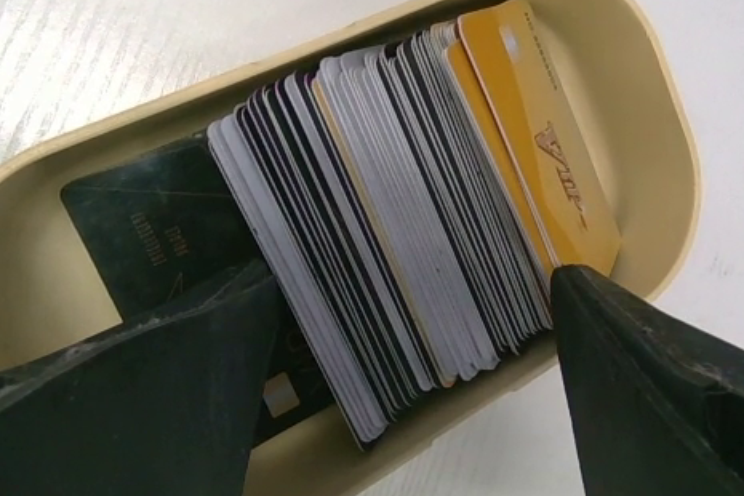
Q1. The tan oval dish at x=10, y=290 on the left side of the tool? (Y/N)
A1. Y

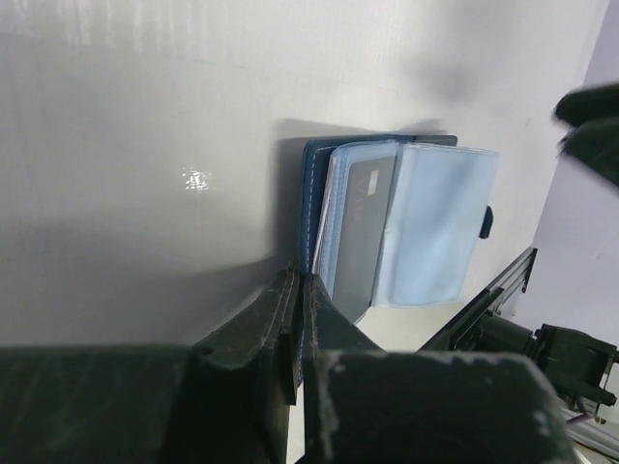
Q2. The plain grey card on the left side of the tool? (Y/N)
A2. N

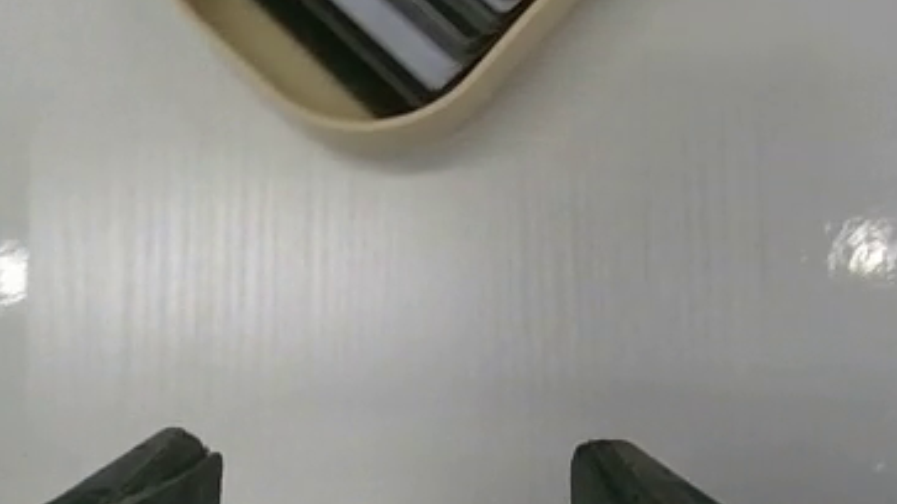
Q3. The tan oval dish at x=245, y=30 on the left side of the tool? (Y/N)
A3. Y

